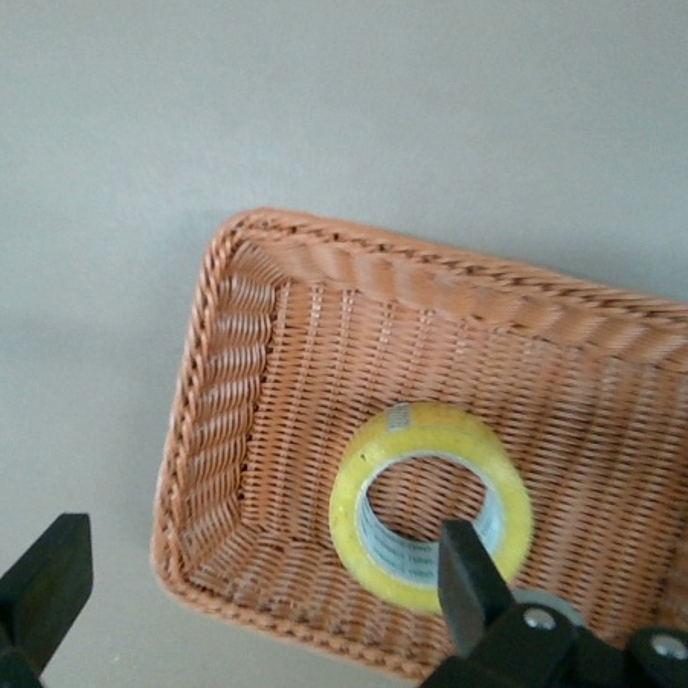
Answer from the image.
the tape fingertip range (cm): 21.4
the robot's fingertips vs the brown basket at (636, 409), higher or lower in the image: lower
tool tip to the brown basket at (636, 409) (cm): 28.1
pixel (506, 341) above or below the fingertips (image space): above
